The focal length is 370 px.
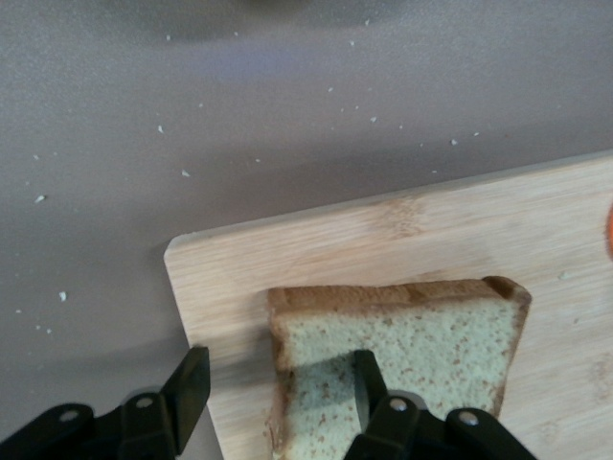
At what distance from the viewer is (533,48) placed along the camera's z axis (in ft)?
0.535

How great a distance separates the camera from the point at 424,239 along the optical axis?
0.533 feet

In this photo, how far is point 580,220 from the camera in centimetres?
17.6

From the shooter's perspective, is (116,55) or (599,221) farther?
(599,221)

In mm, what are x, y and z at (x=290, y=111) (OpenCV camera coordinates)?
(-7, -49, 151)

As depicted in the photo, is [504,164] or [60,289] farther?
[504,164]

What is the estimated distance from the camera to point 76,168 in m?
0.141

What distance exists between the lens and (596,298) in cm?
19.2

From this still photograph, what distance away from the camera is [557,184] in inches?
6.64

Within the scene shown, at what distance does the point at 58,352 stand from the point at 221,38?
5.79 inches

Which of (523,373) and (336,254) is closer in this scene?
(336,254)

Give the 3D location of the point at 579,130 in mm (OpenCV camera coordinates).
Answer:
(132, -49, 179)

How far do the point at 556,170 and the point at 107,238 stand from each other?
0.648 feet

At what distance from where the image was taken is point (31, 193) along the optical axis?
14.0 centimetres

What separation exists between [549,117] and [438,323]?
0.112 meters

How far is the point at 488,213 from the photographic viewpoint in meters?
0.166

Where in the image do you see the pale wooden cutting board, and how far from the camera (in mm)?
(402,240), 160 mm

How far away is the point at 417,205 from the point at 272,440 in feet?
0.406
